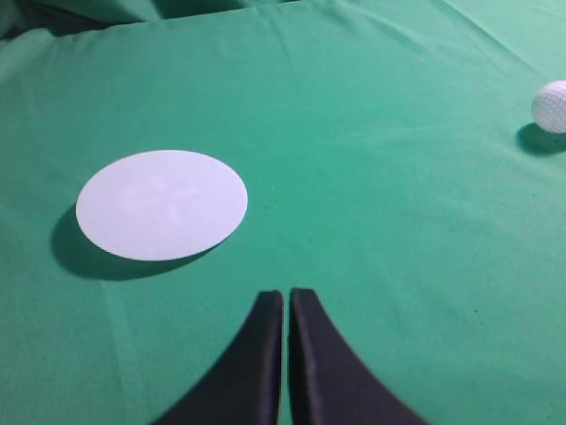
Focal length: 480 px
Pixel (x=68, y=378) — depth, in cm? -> 24.8 cm
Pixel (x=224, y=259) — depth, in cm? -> 30.4 cm
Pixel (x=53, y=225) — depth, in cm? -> 33.8 cm
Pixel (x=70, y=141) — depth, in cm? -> 42.2 cm
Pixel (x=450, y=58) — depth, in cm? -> 49.6 cm
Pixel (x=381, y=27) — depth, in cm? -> 57.1 cm
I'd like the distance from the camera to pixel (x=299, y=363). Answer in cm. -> 8.9 cm
